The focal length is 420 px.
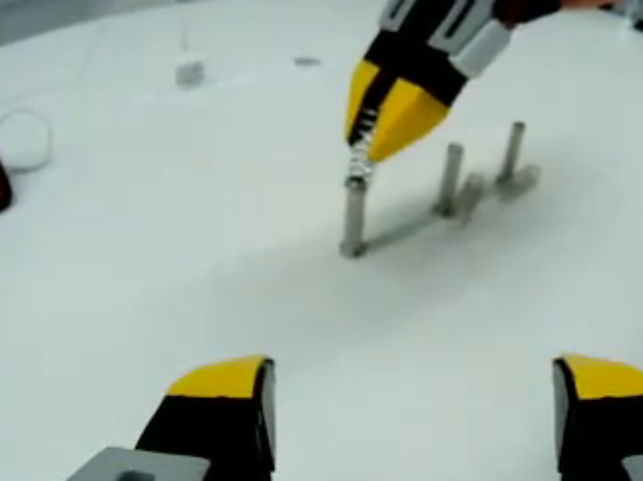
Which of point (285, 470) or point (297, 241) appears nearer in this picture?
point (285, 470)

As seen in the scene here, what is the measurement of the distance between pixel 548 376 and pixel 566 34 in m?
0.951

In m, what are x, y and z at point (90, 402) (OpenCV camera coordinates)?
(-0.127, 0.091, 0.192)

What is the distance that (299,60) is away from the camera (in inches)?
21.80

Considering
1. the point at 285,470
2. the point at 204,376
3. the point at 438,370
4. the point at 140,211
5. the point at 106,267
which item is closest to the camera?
the point at 204,376

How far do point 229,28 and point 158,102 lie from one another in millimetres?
329

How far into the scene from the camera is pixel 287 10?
814mm

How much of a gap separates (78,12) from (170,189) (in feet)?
5.507

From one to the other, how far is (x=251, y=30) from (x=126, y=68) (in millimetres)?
250

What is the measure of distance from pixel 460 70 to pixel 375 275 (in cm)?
13.5

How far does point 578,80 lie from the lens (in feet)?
1.808

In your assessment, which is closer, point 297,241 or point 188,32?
point 297,241

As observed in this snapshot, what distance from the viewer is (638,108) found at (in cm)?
48.1

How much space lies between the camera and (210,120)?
1.363ft

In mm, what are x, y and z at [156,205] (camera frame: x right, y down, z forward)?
(-130, -22, 313)

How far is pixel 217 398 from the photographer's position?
86 millimetres

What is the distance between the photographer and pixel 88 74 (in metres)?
0.531

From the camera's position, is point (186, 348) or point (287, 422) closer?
point (287, 422)

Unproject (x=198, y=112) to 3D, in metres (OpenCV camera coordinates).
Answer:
(-0.138, -0.133, 0.432)

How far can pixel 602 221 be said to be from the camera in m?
0.293

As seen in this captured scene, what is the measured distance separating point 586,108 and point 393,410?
49.0 centimetres

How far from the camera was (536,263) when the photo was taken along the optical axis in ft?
0.868

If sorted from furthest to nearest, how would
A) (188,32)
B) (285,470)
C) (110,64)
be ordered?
1. (188,32)
2. (110,64)
3. (285,470)
